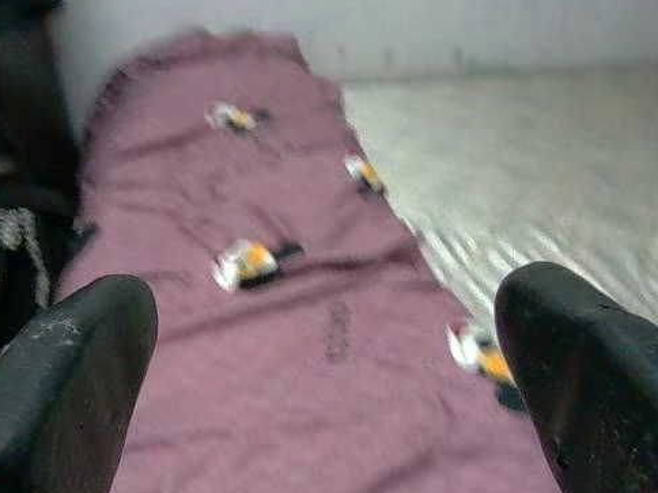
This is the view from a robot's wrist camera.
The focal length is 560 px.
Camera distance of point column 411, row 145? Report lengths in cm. 110.3
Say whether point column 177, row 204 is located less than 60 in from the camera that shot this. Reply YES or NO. YES
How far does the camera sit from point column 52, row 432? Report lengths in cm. 5.9
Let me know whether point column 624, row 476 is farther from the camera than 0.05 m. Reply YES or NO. YES
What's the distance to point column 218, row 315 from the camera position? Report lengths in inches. 24.7
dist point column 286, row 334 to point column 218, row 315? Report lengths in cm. 8.4
